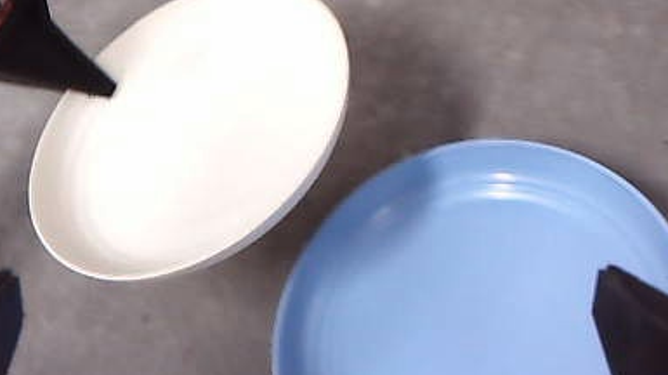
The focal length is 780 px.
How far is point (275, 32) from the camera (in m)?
0.44
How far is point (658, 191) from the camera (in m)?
0.39
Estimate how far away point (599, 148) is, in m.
0.41
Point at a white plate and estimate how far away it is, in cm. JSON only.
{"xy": [157, 177], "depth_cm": 43.0}
